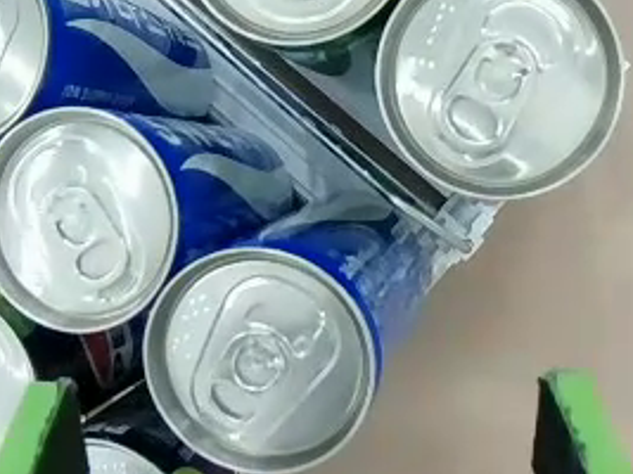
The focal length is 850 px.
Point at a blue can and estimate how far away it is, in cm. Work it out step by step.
Position in the image: (100, 202)
Edge pixels: (62, 110), (174, 272)
Size in pixels = sqrt((174 - 62)^2 + (272 - 110)^2) = 197 px
Actual size ≈ 4.5 cm
Depth = focal length * actual size / size in pixels = 850 * 4.5 / 197 = 19.4 cm
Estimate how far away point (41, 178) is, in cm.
19.2
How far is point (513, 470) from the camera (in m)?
0.308
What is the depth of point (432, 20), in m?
0.176
